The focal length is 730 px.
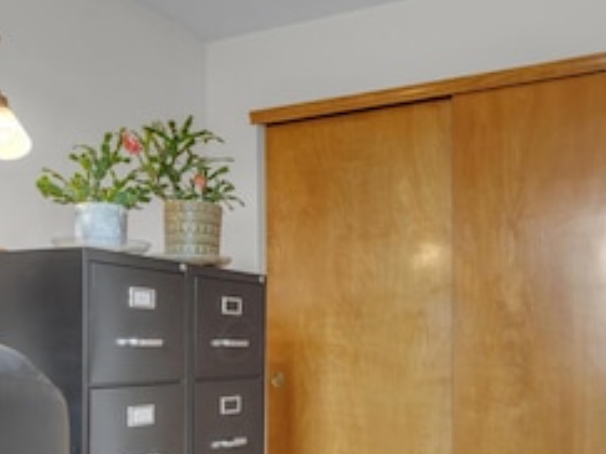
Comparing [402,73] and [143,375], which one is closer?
[143,375]

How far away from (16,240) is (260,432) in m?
1.06

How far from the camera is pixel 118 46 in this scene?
3.13 metres

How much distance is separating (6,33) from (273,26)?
3.90 feet

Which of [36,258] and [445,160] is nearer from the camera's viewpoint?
[36,258]

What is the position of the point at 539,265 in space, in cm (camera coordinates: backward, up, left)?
(-266, -15, -89)

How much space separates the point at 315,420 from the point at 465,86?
4.95ft

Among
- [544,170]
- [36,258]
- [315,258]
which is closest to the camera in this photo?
[36,258]

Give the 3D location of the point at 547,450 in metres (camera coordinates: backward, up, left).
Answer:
(-2.54, -0.82, -0.90)

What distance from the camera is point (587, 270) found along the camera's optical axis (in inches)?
101

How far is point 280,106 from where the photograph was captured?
339 centimetres

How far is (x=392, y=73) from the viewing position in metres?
3.14

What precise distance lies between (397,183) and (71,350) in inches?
65.1

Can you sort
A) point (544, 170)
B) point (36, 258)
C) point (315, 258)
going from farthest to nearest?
point (315, 258)
point (544, 170)
point (36, 258)

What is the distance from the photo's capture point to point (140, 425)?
192 centimetres

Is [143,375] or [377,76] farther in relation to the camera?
[377,76]

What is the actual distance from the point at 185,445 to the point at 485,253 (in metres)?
1.37

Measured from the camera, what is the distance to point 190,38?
3.55 metres

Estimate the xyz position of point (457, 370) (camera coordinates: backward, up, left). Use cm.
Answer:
(-278, -56, -61)

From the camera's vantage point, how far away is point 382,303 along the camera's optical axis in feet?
9.97

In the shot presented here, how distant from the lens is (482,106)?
9.45 feet

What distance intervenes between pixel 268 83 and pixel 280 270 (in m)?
0.84

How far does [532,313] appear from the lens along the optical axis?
265cm
